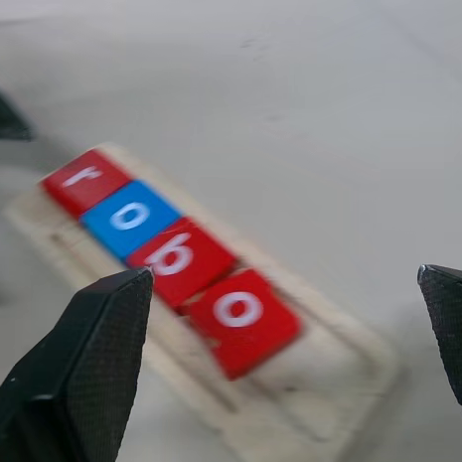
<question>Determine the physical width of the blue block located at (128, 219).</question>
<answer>It measures about 29 mm.</answer>
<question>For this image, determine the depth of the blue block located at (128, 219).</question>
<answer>The depth is 155 mm.</answer>
